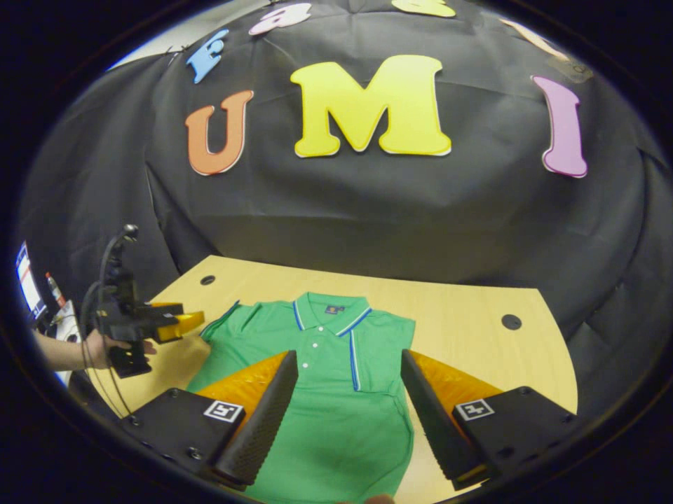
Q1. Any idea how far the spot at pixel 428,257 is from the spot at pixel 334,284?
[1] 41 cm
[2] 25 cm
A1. 2

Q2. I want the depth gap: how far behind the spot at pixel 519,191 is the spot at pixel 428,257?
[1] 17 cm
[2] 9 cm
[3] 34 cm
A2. 1

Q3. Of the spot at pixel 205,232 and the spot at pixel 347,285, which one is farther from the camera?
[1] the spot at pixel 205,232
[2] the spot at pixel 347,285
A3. 1

